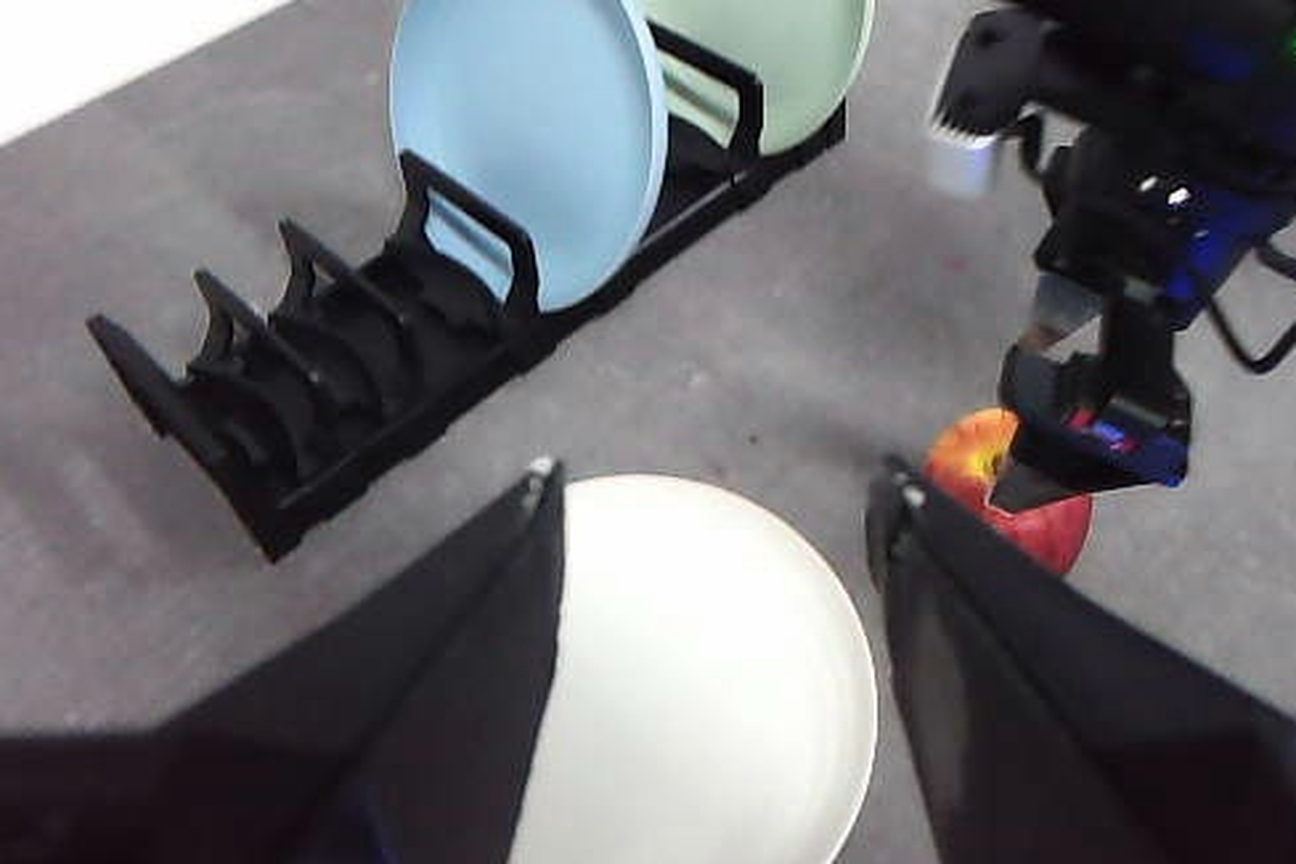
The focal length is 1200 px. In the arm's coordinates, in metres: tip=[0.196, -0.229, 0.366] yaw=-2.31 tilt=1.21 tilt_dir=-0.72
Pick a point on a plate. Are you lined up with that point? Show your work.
Plate: at (701, 682)
Spot straight below the gripper: below the image
Gap right in the image ~ -0.028 m
Gap up in the image ~ 0.175 m
Image right, in the arm's axes = (cos(yaw), sin(yaw)) = (cos(-2.31), sin(-2.31)) = (-0.674, -0.739)
Image up, in the arm's axes = (-sin(yaw), cos(yaw)) = (0.739, -0.674)
Move = gap right * image right + gap up * image up = -0.028 * (-0.674, -0.739) + 0.175 * (0.739, -0.674) = (0.148, -0.097) m
New position = tip + move = (0.196, -0.229) + (0.148, -0.097) = (0.344, -0.326) m
Distance to move = sqrt(0.148**2 + (-0.097)**2) = 0.177 m
Lined up (within 0.02 m)? 0.177 >= 0.02, so no
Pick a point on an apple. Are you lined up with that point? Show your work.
Apple: at (1050, 531)
Spot straight below the gripper: below the image
Gap right in the image ~ 0.113 m
Gap up in the image ~ 0.204 m
Image right, in the arm's axes = (cos(yaw), sin(yaw)) = (cos(-2.31), sin(-2.31)) = (-0.674, -0.739)
Image up, in the arm's axes = (-sin(yaw), cos(yaw)) = (0.739, -0.674)
Move = gap right * image right + gap up * image up = 0.113 * (-0.674, -0.739) + 0.204 * (0.739, -0.674) = (0.075, -0.221) m
New position = tip + move = (0.196, -0.229) + (0.075, -0.221) = (0.271, -0.450) m
Distance to move = sqrt(0.075**2 + (-0.221)**2) = 0.233 m
Lined up (within 0.02 m)? 0.233 >= 0.02, so no
